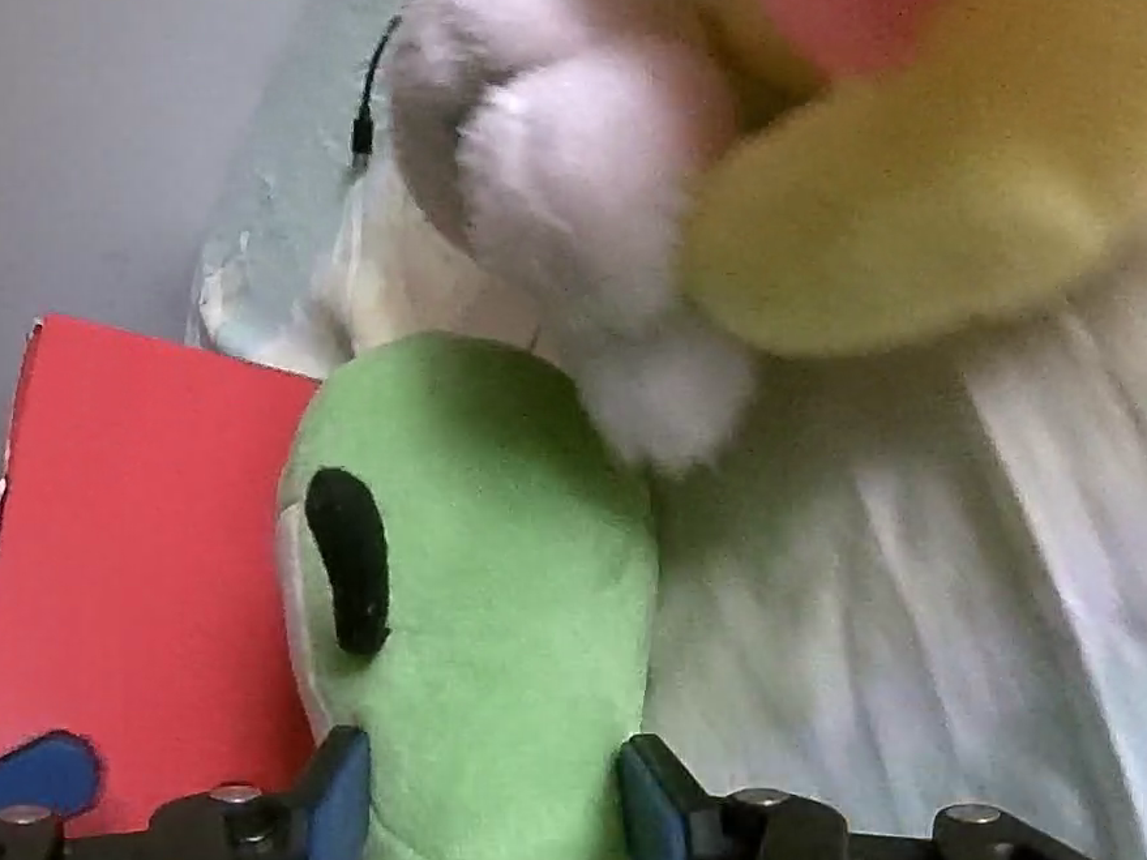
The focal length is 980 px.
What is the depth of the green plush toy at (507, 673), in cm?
15.7
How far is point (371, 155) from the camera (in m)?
0.45
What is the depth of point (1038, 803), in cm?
12.4
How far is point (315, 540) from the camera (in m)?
0.14
